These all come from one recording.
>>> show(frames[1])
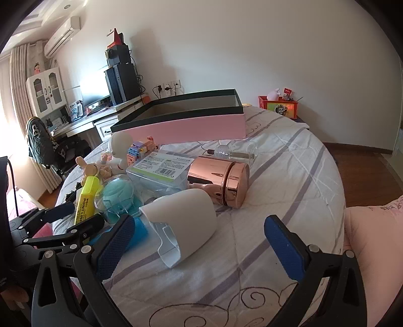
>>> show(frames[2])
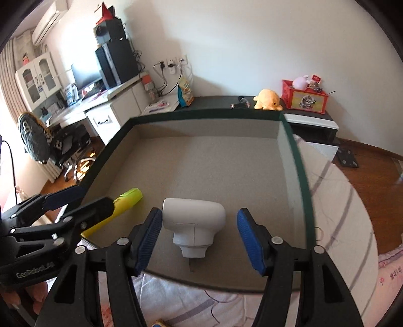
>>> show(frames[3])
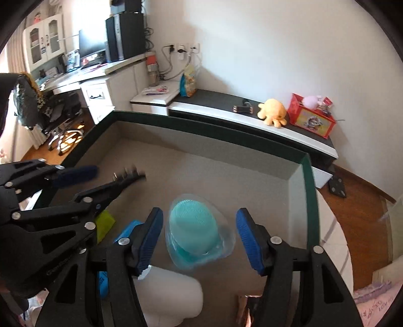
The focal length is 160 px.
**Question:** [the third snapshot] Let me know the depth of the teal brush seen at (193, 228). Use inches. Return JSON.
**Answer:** {"estimate_in": 4.7}

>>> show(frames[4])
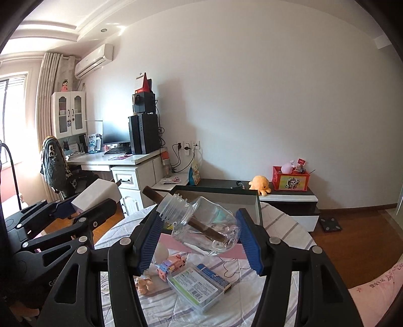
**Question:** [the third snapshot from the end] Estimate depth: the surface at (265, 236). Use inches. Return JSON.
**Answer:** {"estimate_in": 3.1}

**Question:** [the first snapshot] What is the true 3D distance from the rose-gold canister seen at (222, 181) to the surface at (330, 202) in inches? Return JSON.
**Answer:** {"estimate_in": 5.0}

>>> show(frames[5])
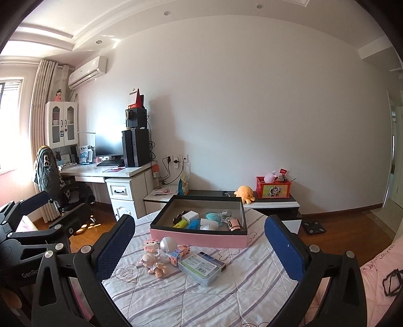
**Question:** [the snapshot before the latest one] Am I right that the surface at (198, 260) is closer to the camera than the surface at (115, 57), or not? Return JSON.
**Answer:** {"estimate": true}

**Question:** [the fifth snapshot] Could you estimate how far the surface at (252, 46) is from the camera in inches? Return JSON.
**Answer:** {"estimate_in": 48.5}

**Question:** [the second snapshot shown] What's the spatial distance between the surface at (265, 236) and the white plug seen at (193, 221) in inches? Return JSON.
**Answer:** {"estimate_in": 2.3}

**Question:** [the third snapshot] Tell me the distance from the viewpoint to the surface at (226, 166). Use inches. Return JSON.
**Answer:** {"estimate_in": 8.0}

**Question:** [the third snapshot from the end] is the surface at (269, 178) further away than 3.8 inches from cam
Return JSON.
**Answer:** {"estimate": true}

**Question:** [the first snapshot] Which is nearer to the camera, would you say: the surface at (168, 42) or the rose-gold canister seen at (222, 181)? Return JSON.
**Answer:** {"estimate": "rose-gold canister seen at (222, 181)"}

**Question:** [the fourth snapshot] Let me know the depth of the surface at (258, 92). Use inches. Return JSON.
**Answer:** {"estimate_in": 48.1}

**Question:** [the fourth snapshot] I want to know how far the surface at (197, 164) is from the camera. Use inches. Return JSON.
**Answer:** {"estimate_in": 59.7}

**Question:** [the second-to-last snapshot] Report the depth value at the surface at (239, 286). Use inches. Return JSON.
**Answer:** {"estimate_in": 8.4}

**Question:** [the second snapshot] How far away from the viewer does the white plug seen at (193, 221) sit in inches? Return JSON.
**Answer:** {"estimate_in": 4.7}

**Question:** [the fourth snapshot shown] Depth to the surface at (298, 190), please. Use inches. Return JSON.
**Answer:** {"estimate_in": 45.8}

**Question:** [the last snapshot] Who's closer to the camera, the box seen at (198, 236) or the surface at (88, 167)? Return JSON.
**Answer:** {"estimate": "box seen at (198, 236)"}

